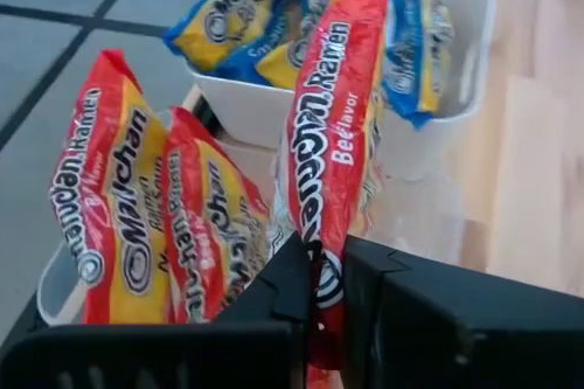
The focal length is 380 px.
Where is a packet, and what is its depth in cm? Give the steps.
Pixel: (104, 192)
Endpoints: (50, 189), (159, 186)
Size in the image = √((159 − 50)² + (189 − 186)²) = 109 px
Actual size ≈ 4.8 cm
Depth = focal length × actual size / size in the image = 380 × 4.8 / 109 = 16.7 cm
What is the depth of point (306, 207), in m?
0.097
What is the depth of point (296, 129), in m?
0.109
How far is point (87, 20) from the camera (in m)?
1.847
